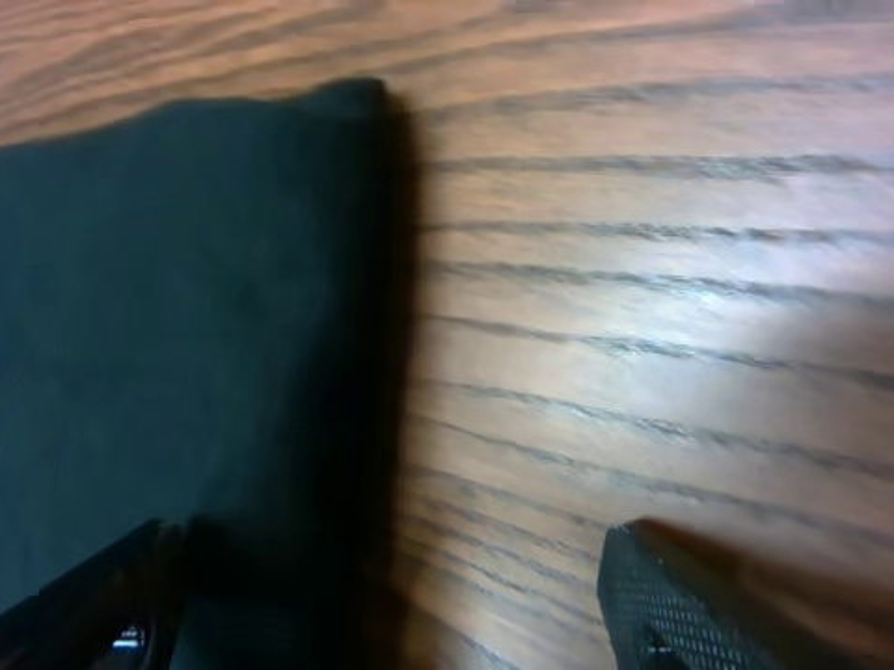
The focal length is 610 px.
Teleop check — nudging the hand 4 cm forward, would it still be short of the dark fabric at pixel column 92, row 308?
yes
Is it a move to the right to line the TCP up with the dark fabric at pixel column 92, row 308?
no
